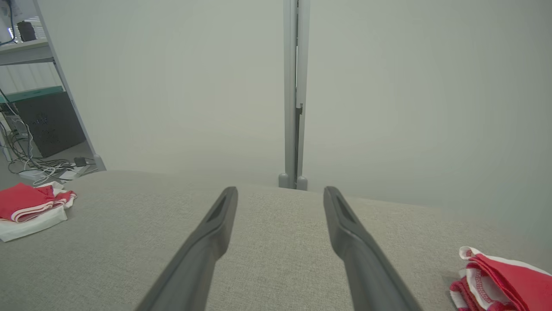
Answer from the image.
[request] Any idea how far the surface at <108, 16> is from the surface at <234, 156>? (in inches)
[reply] 26.1 in
[request] How far back from the lens is the surface at <52, 191>? (in inches)
[reply] 17.5 in
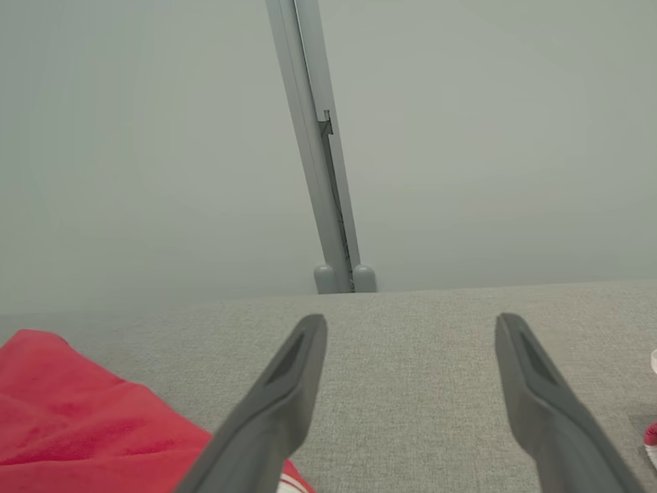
[request] Any idea how far the surface at <205, 171> is from the surface at <111, 175>? (in inches)
[reply] 6.8 in
[request] How far back from the lens is the surface at <111, 175>? (in inches)
[reply] 31.4 in
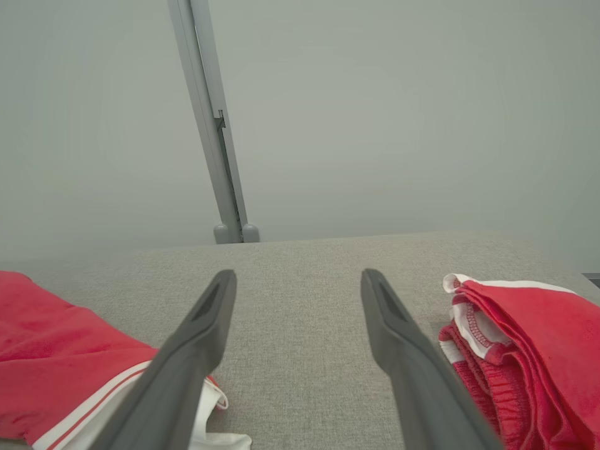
[request] Any idea how far the surface at <264, 429> is from the surface at <150, 392>? (in inches)
[reply] 7.0 in
[request] How far back from the lens is the surface at <308, 15>? (in inches)
[reply] 22.1 in
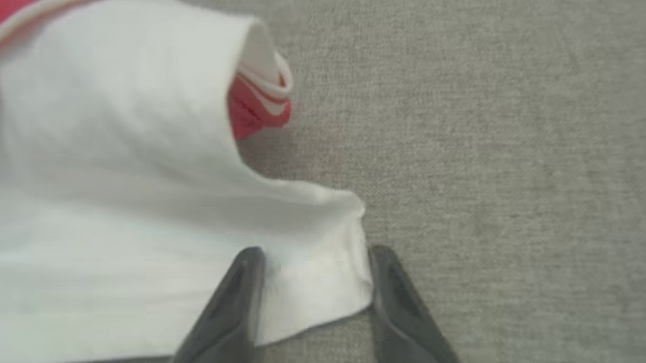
[request] Any idea how far the surface at <362, 0> is from the surface at <366, 182>? (in inches)
[reply] 3.4 in
[request] How far back from the lens is the surface at <94, 137>? (in inches)
[reply] 3.4 in
